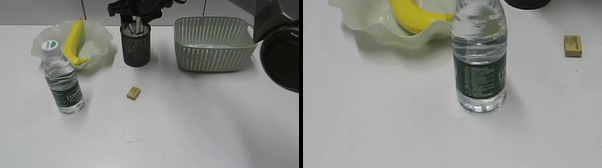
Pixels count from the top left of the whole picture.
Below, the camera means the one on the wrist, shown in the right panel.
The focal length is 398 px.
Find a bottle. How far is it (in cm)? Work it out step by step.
Location: (479, 47)
Endpoints: (451, 35), (507, 35)
Apparent size = 507 − 451 = 56 px
Physical size ≈ 5.5 cm
Depth = focal length × physical size / apparent size = 398 × 5.5 / 56 = 39.1 cm
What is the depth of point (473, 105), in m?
0.447
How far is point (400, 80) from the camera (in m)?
0.495
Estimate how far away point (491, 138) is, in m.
0.433
